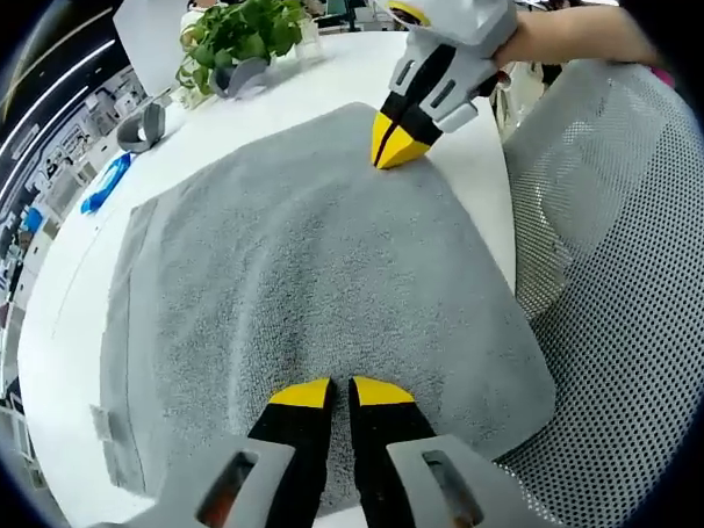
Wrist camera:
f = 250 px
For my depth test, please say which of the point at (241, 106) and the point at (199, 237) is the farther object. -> The point at (241, 106).
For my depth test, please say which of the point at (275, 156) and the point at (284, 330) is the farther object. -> The point at (275, 156).
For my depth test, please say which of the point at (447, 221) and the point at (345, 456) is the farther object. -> The point at (447, 221).
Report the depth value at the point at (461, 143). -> 8.8 inches.
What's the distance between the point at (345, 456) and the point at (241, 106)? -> 21.4 inches.
